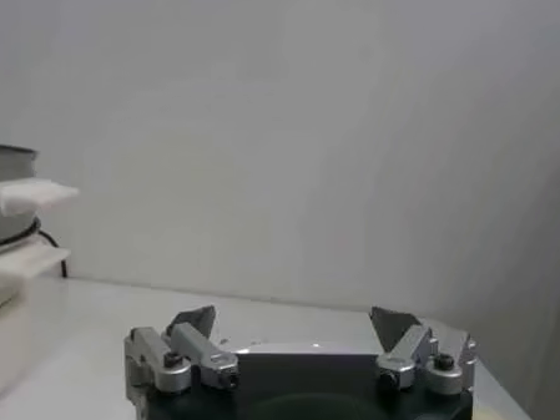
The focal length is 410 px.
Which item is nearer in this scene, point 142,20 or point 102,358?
point 102,358

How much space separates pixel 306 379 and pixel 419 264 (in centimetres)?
52.8

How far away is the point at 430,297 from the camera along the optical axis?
0.641 meters

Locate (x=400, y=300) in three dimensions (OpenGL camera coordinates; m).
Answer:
(0.191, -0.144, -0.645)

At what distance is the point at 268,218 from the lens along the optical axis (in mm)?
639

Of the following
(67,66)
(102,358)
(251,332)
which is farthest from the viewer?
(67,66)

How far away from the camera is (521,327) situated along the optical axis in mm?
638

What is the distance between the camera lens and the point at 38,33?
24.67 inches

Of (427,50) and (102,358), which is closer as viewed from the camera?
(102,358)

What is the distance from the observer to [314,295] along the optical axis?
2.137ft

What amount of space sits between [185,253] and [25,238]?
1.047ft

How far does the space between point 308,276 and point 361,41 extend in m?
0.360

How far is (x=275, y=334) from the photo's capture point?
0.546m

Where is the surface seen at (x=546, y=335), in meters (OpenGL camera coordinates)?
(0.419, -0.198, -0.637)

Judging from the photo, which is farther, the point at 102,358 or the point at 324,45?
the point at 324,45

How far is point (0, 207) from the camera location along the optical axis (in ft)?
0.955

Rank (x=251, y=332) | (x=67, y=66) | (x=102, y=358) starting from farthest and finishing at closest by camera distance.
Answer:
(x=67, y=66) → (x=251, y=332) → (x=102, y=358)

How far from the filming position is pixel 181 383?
0.139 meters

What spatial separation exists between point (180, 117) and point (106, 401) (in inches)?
16.20

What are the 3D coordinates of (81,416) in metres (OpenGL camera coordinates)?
(-0.170, -0.177, -0.342)

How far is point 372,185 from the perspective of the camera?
62.2cm

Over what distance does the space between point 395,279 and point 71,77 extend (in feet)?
1.954

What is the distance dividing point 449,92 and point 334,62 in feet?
0.565
